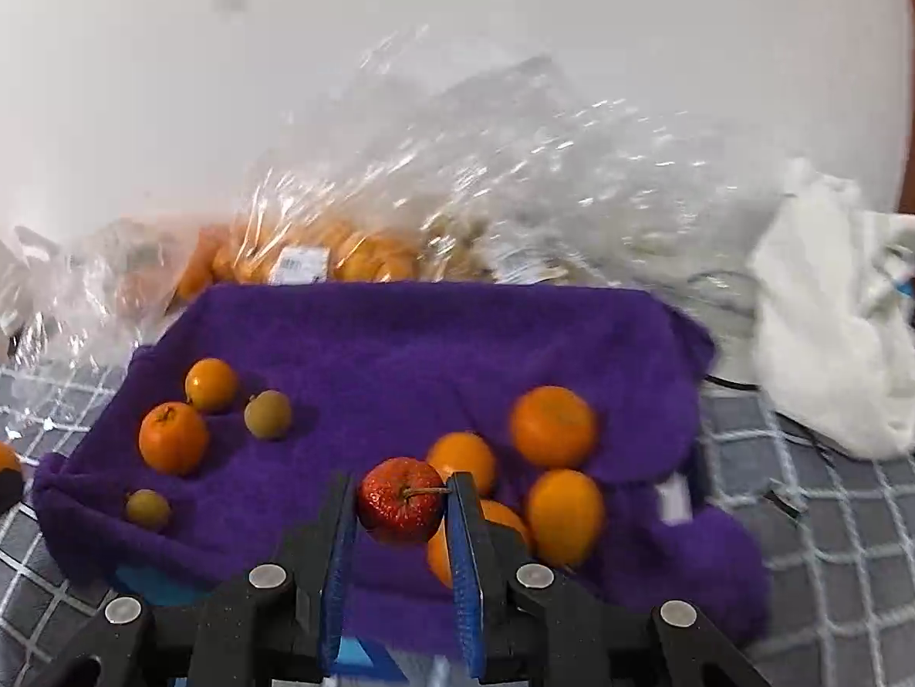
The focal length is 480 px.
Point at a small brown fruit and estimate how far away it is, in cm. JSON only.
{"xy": [268, 414], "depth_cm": 25.5}
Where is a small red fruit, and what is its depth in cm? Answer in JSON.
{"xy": [399, 499], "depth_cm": 10.3}
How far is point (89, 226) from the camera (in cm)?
53.3
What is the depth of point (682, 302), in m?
0.301
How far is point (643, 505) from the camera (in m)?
0.191
